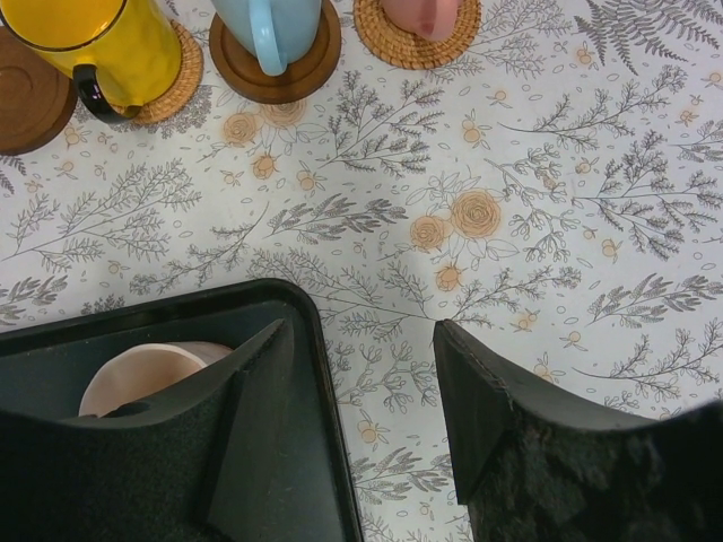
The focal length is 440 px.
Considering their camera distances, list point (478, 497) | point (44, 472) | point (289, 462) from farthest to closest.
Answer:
point (289, 462), point (478, 497), point (44, 472)

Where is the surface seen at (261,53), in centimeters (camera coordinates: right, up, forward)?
(-6.4, 13.7, 27.1)

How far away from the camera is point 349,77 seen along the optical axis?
0.37 metres

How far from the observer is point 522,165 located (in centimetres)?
35.3

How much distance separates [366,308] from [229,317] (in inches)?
4.19

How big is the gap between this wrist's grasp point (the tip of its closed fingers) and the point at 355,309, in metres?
0.19

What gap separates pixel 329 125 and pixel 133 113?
5.82 inches

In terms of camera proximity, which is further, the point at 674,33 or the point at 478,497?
the point at 674,33

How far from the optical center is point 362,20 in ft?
1.20

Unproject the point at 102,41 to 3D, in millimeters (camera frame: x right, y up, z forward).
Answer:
(-167, 149, 278)

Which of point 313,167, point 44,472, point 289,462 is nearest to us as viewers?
point 44,472

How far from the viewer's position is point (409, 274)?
345 mm

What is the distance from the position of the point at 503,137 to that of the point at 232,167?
0.22m

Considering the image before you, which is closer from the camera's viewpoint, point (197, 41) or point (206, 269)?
point (206, 269)

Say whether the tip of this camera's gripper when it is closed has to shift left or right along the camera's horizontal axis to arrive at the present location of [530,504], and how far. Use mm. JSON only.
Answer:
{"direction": "right", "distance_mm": 26}

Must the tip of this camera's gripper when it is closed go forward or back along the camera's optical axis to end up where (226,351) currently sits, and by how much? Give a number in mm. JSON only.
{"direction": "forward", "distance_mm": 180}

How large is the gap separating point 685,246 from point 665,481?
0.38 meters

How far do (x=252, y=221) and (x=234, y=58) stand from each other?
136mm

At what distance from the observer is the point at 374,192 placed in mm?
354

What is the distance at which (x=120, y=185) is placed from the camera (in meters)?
0.36

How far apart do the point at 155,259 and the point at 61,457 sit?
341 mm

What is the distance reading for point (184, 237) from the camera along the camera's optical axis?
1.160 ft

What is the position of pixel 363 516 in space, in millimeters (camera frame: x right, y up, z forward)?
(-2, -178, 325)

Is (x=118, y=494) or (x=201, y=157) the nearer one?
(x=118, y=494)

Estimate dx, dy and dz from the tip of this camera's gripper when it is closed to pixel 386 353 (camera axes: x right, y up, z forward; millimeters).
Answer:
(17, -41, 190)

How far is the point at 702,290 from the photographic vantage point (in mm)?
338

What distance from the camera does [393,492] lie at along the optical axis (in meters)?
0.33
